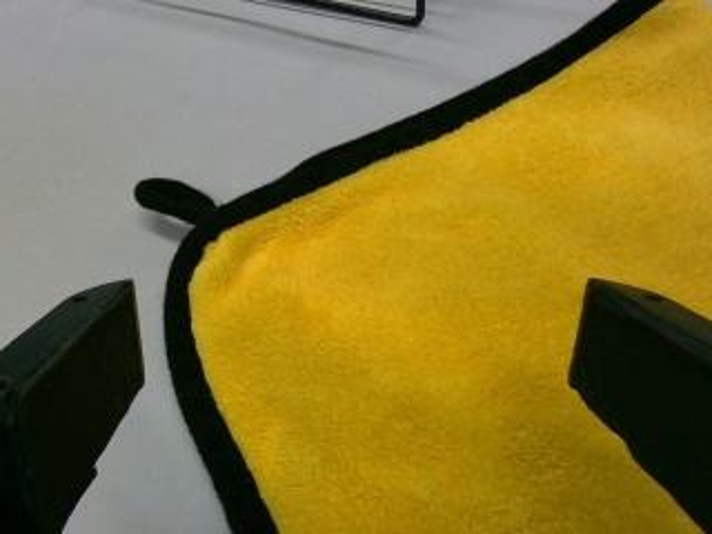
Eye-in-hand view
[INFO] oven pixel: Not in this picture.
